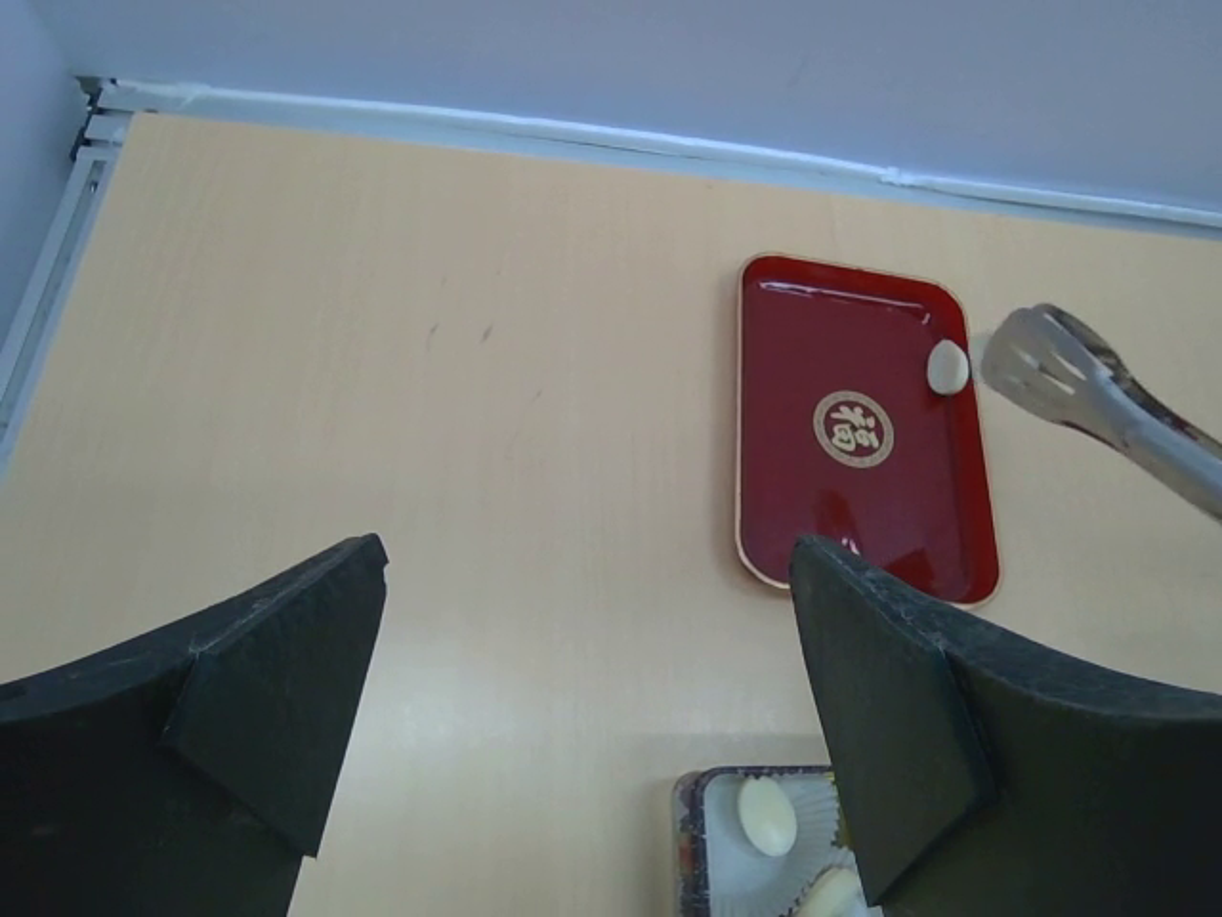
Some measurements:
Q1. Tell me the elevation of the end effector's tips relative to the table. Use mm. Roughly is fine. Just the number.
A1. 266

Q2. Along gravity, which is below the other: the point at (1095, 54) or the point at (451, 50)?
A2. point at (451, 50)

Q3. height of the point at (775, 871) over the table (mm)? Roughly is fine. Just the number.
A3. 21

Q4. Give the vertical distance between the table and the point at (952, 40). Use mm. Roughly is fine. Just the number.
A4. 108

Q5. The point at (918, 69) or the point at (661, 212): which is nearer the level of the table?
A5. point at (661, 212)

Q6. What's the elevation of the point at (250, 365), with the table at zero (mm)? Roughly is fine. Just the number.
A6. 0

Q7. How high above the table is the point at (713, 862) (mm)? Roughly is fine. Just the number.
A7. 20

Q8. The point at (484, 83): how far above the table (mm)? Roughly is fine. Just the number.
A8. 25

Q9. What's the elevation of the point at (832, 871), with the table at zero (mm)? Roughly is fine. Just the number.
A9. 30

